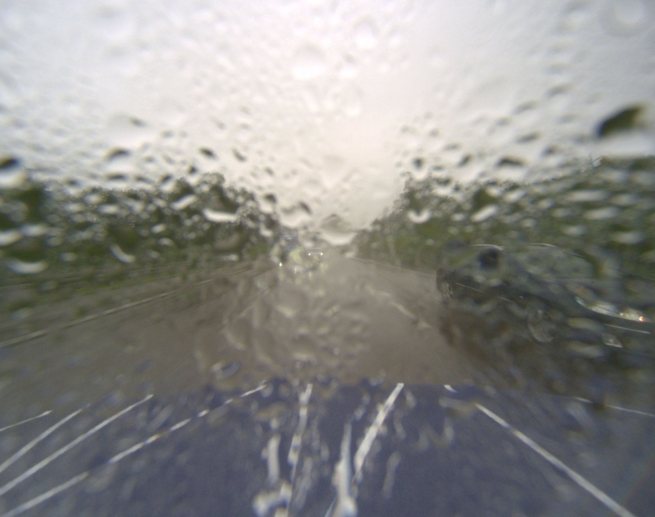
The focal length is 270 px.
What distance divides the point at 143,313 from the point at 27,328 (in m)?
2.36

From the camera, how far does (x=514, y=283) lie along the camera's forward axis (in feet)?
17.9

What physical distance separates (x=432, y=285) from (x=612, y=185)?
34.0 m

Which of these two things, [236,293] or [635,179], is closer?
[236,293]

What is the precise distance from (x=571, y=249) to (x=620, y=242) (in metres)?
1.54

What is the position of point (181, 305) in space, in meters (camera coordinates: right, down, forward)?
(-4.61, 1.46, 8.16)

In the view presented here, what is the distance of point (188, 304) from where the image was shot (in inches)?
322

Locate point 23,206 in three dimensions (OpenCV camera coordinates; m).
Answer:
(-61.52, -10.43, 49.63)

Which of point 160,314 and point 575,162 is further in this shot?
point 575,162

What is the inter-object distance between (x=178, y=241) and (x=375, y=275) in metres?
63.1

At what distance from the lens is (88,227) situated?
5130cm

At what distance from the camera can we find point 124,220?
197 feet

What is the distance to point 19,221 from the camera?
46028mm

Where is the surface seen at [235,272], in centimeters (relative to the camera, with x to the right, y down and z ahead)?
(-697, 100, 1968)

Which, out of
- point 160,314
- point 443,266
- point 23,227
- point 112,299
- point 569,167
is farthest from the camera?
point 23,227

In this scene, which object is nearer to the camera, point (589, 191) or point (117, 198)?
point (589, 191)

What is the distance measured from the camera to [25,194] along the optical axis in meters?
45.2

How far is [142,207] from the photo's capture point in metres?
59.3

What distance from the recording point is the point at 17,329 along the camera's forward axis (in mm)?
5914

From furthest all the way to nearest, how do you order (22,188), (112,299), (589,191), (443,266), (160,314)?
(22,188) > (589,191) > (112,299) > (160,314) > (443,266)

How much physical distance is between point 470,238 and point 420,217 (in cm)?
6476

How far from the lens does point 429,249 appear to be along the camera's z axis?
53.7 feet

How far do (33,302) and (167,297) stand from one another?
19.1 ft
